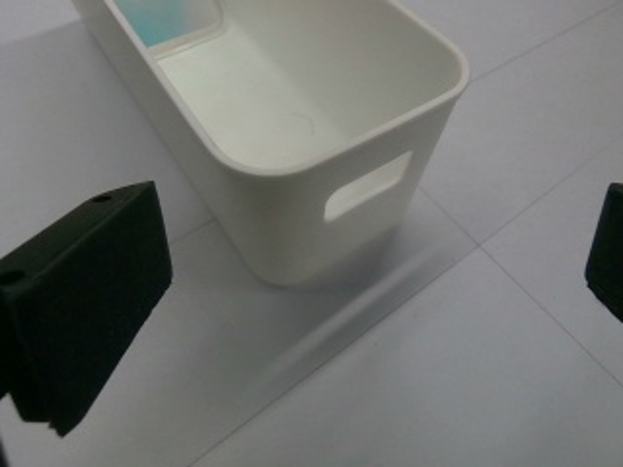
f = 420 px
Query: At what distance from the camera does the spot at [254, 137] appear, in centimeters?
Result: roughly 25.3 cm
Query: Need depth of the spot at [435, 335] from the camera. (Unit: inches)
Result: roughly 7.5 in
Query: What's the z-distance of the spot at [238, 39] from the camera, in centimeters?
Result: roughly 29.6 cm
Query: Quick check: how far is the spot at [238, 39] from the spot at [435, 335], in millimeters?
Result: roughly 235 mm
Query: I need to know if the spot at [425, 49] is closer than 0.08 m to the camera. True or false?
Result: false
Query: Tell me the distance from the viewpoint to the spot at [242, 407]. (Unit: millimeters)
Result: roughly 176 mm
